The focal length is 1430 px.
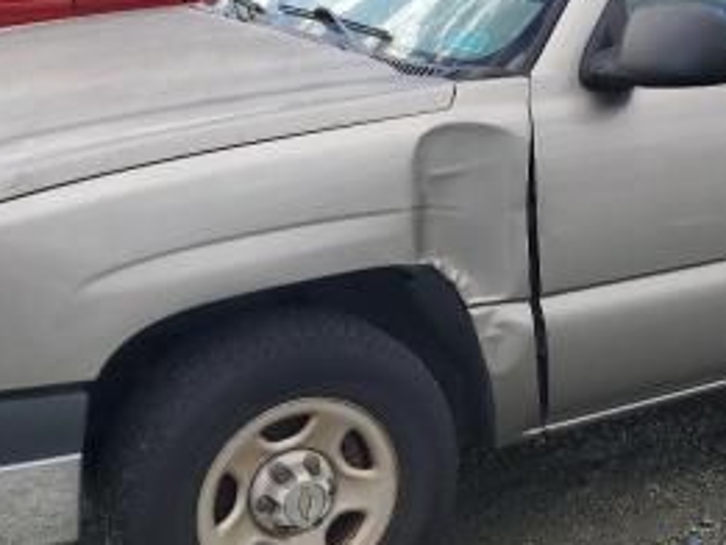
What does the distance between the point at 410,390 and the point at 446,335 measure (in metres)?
0.18

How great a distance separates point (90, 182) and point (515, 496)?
5.65 ft

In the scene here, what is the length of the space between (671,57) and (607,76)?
0.55 ft

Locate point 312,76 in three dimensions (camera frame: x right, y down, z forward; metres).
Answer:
(-0.11, -0.45, 3.33)

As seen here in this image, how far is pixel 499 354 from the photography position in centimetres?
327

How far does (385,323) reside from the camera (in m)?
3.33

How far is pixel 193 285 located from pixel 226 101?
1.55 ft

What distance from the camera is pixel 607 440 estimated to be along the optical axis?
439 cm

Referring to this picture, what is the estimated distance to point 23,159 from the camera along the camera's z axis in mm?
2912

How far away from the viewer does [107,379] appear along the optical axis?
307 centimetres

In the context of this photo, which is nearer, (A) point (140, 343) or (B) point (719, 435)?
(A) point (140, 343)

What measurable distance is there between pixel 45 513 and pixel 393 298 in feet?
2.93

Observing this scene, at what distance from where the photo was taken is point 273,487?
3.10m

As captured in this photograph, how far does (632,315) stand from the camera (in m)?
3.40

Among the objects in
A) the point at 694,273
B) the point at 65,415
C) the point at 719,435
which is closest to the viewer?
the point at 65,415

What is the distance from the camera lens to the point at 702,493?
398 cm

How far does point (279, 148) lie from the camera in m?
3.01

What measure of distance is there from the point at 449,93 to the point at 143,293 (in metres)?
0.81

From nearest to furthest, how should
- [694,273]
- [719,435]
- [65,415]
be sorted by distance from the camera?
[65,415] < [694,273] < [719,435]

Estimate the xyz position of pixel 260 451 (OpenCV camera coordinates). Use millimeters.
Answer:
(-213, 379, 3086)

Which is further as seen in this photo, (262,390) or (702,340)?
(702,340)

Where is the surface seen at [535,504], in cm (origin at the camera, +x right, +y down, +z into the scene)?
(48, 65, 399)
